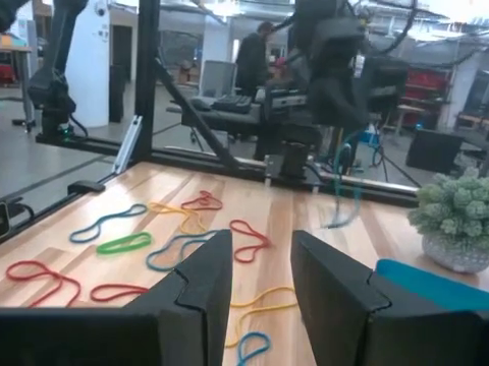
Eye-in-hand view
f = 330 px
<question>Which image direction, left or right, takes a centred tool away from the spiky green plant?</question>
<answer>Left</answer>
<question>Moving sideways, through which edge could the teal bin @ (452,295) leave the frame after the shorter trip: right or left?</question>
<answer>Right</answer>
